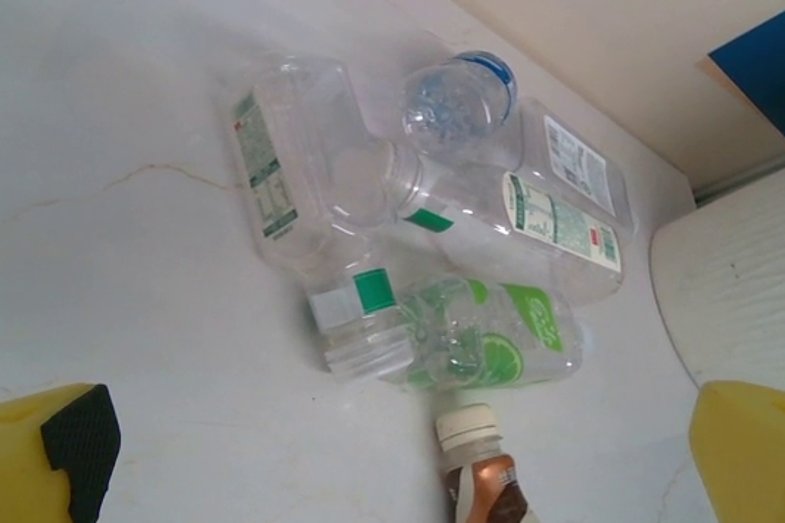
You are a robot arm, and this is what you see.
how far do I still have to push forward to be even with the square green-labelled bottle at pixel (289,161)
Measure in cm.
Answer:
Looks like 17.8 cm.
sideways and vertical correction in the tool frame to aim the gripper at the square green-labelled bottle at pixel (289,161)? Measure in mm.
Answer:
Shift 50 mm left and 29 mm down.
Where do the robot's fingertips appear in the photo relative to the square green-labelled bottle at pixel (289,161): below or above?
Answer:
In the photo, the robot's fingertips are below the square green-labelled bottle at pixel (289,161).
